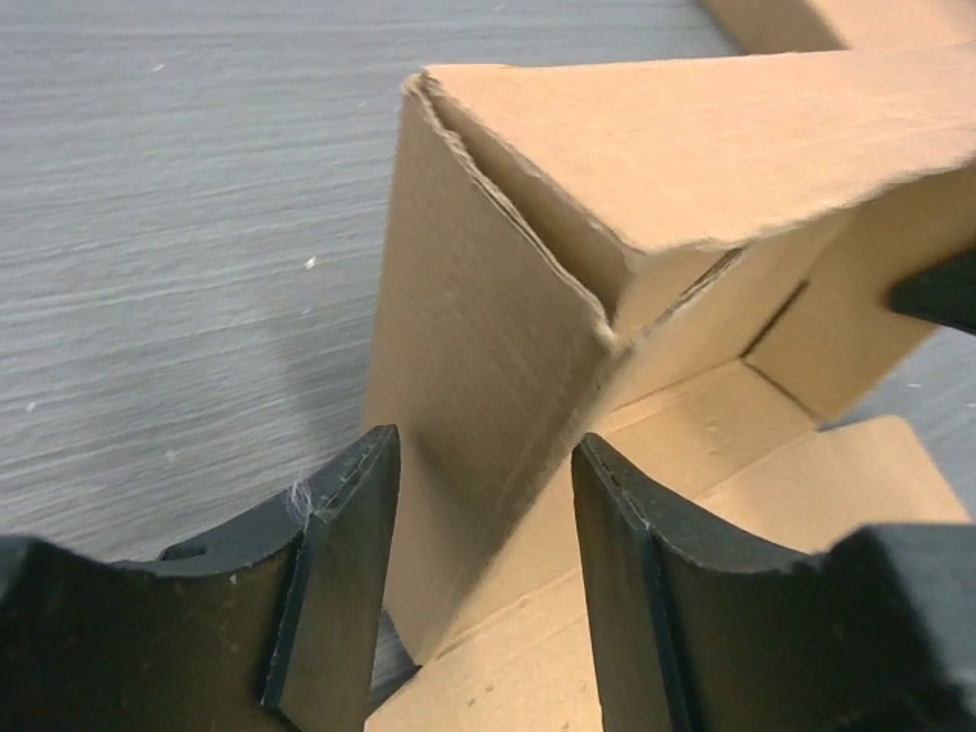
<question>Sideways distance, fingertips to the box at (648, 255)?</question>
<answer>About 26 mm to the right, I think.</answer>
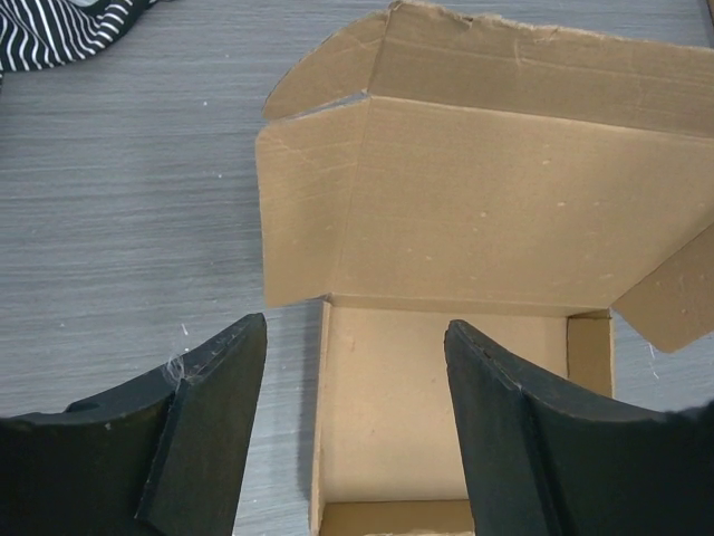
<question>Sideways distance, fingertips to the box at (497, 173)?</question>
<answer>About 82 mm to the right, I think.</answer>
